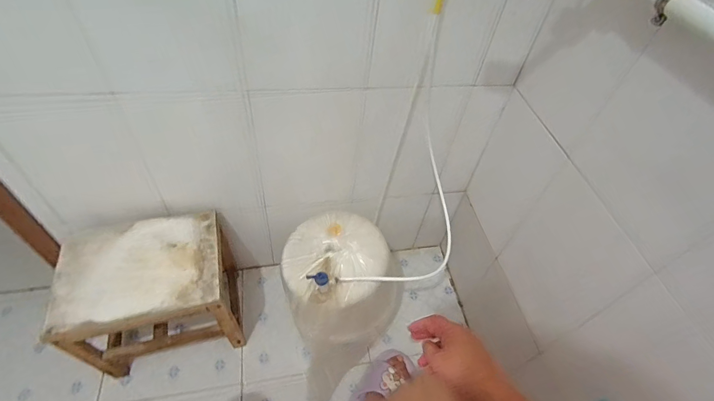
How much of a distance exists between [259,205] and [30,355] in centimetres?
63.5

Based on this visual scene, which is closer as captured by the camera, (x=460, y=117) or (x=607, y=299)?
(x=607, y=299)

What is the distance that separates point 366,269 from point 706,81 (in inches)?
19.94

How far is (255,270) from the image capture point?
39.32 inches

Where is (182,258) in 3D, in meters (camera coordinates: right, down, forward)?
(-0.341, 0.113, 0.724)

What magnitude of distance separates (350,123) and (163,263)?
0.452 metres

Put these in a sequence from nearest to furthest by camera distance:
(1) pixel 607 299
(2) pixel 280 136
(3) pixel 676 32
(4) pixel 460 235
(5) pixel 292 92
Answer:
1. (3) pixel 676 32
2. (1) pixel 607 299
3. (5) pixel 292 92
4. (2) pixel 280 136
5. (4) pixel 460 235

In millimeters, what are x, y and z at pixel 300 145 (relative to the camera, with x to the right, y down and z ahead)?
(-114, -110, 742)

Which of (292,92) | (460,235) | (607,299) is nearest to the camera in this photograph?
(607,299)

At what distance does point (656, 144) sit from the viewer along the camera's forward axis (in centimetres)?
44.4

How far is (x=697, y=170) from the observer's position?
40.9cm

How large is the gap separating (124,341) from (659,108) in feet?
3.555

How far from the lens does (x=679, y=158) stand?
42.3cm

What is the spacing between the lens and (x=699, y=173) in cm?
40.6

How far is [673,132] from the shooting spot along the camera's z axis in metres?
0.422

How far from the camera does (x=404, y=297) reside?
1.008 m

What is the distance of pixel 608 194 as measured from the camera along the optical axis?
20.29 inches

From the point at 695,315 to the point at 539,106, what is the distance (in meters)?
0.365

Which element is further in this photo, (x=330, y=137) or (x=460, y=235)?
(x=460, y=235)

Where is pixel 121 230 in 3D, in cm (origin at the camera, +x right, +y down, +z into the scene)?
(-47.8, 6.1, 75.0)

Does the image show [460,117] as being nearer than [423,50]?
No

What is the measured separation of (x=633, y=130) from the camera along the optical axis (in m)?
0.468

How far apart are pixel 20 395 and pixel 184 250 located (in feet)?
1.683
